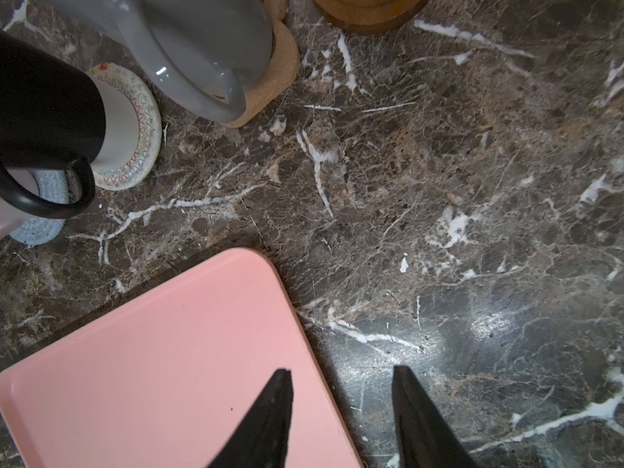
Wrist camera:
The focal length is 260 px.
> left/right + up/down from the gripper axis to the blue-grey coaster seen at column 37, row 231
To line the gripper up with the blue-grey coaster seen at column 37, row 231 in its own frame, it should move 31.4 cm left and 3.4 cm down.
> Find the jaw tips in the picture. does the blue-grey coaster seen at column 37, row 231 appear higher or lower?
In the picture, the blue-grey coaster seen at column 37, row 231 appears higher than the jaw tips.
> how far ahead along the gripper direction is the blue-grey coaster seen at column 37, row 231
The blue-grey coaster seen at column 37, row 231 lies ahead of the gripper tips, along the gripper axis, by 18.5 cm.
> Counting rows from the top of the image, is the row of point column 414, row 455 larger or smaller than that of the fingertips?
The row number is larger for point column 414, row 455.
